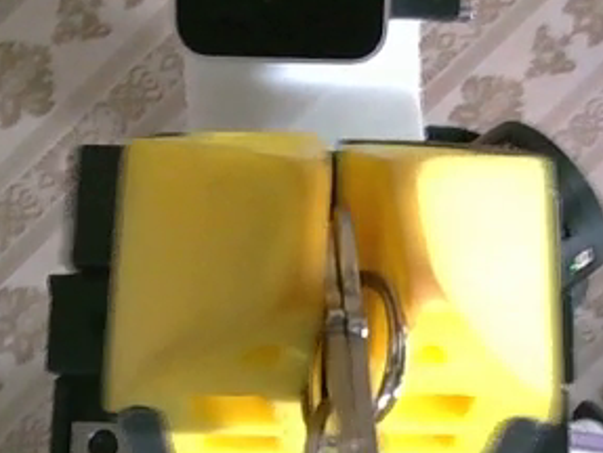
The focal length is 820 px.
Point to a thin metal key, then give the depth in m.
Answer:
(349,405), 0.079 m

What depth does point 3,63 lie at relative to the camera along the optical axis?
2.139 feet

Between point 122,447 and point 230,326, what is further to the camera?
point 122,447

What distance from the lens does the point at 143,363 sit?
8.7 centimetres

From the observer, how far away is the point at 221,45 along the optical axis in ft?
0.55

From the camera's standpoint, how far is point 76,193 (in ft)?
0.51

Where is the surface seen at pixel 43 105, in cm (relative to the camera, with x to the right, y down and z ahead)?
(-20.4, -9.5, 65.9)

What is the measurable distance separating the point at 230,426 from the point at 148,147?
3.3 centimetres

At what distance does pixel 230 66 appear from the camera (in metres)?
0.17

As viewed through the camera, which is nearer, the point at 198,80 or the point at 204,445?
the point at 204,445

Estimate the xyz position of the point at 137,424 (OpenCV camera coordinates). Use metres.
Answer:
(-0.019, 0.023, 0.093)

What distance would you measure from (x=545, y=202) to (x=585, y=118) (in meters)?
0.67

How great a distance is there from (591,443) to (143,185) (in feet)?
1.35

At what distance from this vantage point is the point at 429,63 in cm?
69.4

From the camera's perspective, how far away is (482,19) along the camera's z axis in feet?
2.28

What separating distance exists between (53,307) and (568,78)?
64.0 cm

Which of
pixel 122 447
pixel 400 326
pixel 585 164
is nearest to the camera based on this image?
pixel 400 326

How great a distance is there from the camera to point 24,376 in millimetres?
684
